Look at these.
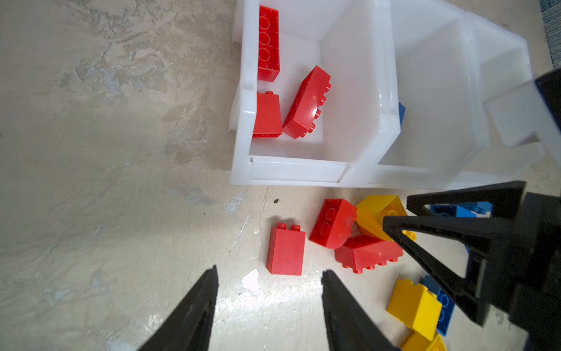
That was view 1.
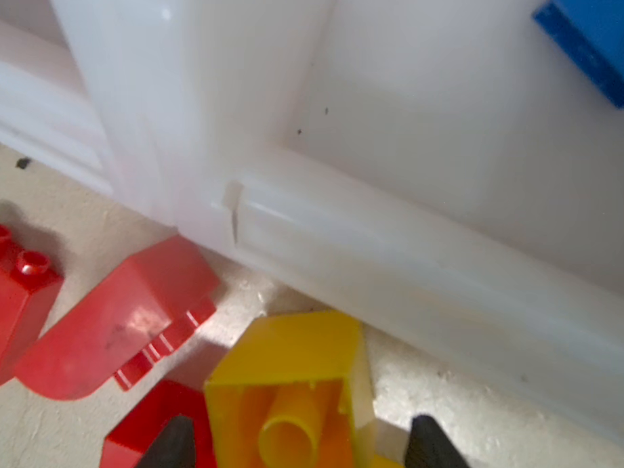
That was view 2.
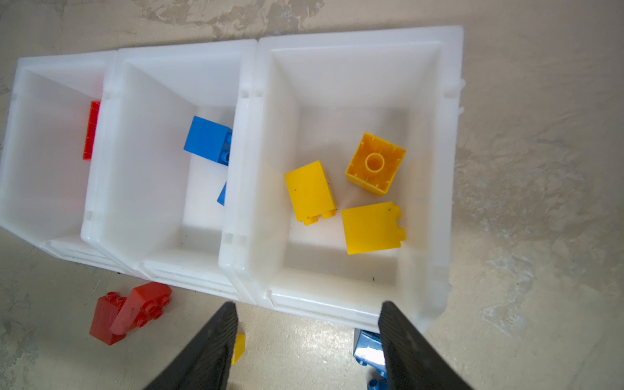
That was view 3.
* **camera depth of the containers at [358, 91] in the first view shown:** 0.180 metres
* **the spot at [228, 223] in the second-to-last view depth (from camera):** 0.096 metres
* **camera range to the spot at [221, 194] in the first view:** 0.188 metres
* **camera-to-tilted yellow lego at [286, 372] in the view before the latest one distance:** 0.106 metres
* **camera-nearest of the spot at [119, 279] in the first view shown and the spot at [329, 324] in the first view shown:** the spot at [329, 324] in the first view shown
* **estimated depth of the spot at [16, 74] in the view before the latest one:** 0.098 metres
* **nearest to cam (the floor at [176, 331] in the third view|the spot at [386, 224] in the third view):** the spot at [386, 224] in the third view
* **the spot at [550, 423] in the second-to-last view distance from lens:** 0.137 metres
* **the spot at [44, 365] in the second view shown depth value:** 0.125 metres
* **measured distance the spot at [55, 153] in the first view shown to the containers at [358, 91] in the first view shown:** 0.256 metres
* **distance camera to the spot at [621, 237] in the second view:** 0.119 metres
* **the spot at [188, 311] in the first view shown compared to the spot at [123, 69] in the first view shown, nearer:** the spot at [188, 311] in the first view shown
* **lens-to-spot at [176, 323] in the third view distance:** 0.237 metres
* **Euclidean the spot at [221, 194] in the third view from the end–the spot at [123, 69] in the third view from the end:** 0.135 metres
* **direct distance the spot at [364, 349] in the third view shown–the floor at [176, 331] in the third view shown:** 0.201 metres
